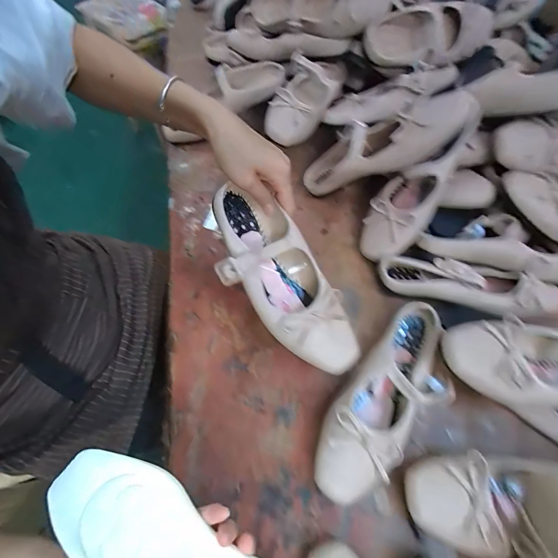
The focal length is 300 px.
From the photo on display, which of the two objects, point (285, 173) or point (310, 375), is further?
point (310, 375)

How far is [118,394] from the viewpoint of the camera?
414 millimetres

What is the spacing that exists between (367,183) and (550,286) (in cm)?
29.0

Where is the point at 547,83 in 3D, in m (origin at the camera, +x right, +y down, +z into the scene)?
(0.323, -0.235, 0.362)

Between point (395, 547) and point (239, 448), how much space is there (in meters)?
0.184

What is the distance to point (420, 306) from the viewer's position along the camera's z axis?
39.2 cm

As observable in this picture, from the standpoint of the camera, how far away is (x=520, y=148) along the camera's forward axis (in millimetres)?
384

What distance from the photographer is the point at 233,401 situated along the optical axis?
1.181ft

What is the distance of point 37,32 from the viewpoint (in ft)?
0.828

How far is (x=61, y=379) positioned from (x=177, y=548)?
0.250m

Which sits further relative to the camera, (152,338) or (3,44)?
(152,338)

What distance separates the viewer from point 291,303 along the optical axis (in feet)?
1.155

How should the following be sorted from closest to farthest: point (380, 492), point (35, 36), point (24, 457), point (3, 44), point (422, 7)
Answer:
point (3, 44)
point (35, 36)
point (380, 492)
point (24, 457)
point (422, 7)

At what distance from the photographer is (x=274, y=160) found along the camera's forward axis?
1.036 feet

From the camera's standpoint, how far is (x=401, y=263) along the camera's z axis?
16.56 inches

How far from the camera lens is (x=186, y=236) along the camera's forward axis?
47.3cm

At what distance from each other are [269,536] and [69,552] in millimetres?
177

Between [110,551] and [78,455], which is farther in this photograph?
[78,455]

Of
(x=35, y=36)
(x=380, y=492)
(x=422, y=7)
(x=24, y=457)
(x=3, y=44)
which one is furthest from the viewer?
(x=422, y=7)

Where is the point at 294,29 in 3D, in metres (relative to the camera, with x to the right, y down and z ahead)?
(0.027, -0.443, 0.535)

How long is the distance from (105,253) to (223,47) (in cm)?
47.5

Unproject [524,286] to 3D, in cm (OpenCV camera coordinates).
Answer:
(31.9, 1.0, 39.1)

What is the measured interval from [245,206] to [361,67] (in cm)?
38.1
